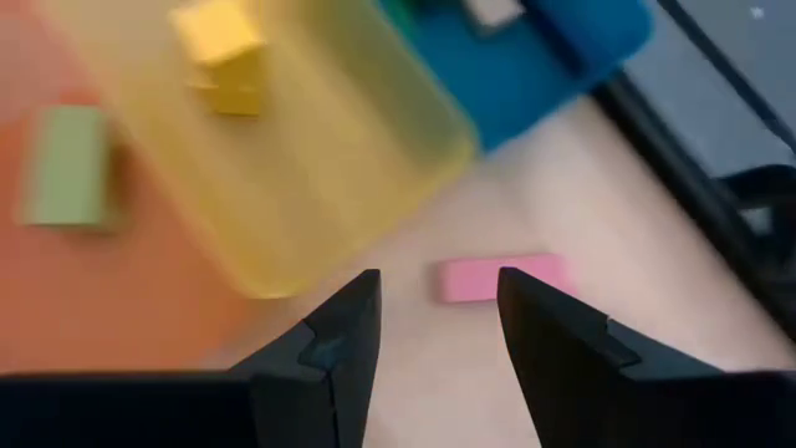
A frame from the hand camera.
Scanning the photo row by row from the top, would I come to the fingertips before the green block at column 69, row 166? No.
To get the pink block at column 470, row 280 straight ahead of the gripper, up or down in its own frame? Down.
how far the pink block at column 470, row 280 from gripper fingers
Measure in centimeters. About 13.0 centimeters.
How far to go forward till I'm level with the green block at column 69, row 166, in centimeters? About 9.6 centimeters.
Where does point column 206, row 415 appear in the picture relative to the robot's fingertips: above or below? Below.
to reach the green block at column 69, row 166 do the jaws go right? No.
